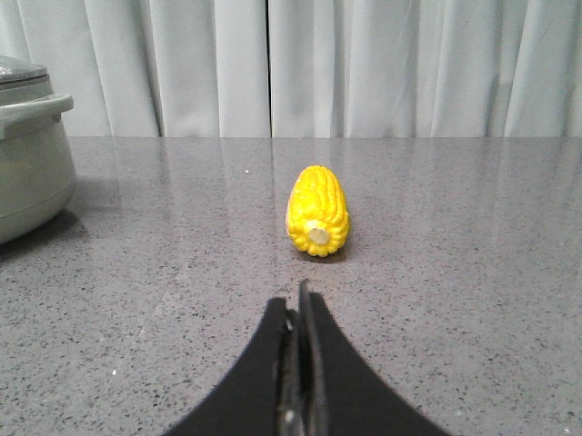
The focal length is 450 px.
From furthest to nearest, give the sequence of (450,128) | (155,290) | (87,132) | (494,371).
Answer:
(87,132) → (450,128) → (155,290) → (494,371)

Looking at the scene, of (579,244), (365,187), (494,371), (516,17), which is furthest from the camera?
(516,17)

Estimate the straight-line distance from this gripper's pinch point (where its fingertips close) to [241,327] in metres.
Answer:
0.17

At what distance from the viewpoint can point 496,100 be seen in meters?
0.72

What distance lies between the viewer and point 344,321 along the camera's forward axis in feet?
0.94

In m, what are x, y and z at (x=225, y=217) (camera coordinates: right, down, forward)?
(-0.063, 0.010, 0.449)

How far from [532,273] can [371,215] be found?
0.15 m

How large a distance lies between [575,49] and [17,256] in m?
0.77

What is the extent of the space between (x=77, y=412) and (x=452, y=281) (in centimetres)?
25.1

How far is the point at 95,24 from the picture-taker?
715mm

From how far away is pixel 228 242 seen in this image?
1.298ft

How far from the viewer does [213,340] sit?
0.27m

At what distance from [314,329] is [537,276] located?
0.30 m

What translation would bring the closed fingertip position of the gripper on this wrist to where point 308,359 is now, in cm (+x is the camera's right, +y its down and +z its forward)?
(0.1, -0.2, -2.9)

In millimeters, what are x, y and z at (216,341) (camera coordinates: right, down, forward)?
(-43, 81, 269)

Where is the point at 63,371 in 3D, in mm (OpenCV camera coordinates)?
(-124, 90, 249)

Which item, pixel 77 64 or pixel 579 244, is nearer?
pixel 579 244

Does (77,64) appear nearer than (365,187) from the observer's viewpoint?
No

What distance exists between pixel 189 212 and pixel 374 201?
0.20m

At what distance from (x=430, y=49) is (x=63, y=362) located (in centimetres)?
64.7

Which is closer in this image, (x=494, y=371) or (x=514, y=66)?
(x=494, y=371)

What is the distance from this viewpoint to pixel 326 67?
71.7 centimetres

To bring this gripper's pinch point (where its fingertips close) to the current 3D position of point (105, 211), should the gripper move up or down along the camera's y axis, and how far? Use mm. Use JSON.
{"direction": "up", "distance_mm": 28}

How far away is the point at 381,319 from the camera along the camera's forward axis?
0.29 meters

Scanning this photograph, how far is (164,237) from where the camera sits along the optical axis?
408mm

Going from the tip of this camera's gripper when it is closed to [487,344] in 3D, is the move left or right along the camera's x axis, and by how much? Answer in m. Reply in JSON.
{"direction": "right", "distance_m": 0.113}

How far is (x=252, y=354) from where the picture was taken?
0.277 feet
